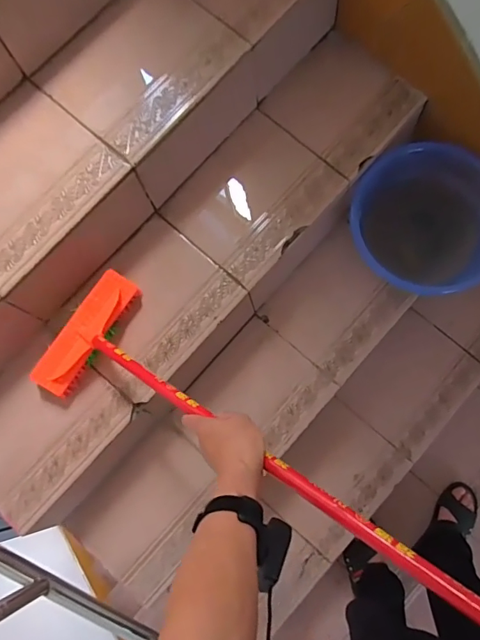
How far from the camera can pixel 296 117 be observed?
1059mm

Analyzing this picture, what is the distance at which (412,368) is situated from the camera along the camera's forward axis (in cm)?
117.6

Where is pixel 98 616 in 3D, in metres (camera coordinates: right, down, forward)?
(-0.209, 0.443, 0.685)

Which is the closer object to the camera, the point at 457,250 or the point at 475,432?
the point at 457,250

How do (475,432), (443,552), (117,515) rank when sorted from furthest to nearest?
(475,432) > (443,552) > (117,515)

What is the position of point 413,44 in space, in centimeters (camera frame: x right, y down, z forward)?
(34.7, -53.9, 96.8)

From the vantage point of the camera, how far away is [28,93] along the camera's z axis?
36.31 inches

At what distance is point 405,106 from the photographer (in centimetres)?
104.9

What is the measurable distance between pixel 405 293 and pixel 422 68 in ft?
1.506

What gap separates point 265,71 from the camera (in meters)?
0.993

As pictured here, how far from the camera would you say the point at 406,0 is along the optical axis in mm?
899

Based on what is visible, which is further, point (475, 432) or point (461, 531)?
point (475, 432)

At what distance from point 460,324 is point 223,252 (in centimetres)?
65.5

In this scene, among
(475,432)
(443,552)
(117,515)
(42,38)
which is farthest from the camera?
(475,432)

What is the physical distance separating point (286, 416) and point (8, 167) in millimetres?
705

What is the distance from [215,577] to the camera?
37.2 cm

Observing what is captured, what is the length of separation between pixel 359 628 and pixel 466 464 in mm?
763

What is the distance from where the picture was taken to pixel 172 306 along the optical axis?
95.7 centimetres

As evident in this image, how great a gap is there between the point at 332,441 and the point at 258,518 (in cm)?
71.1

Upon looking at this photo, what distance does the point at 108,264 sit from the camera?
982mm

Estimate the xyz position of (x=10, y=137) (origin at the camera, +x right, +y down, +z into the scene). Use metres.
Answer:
(-0.403, -0.319, 0.917)

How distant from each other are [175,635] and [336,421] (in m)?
0.874

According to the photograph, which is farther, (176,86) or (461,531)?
(461,531)
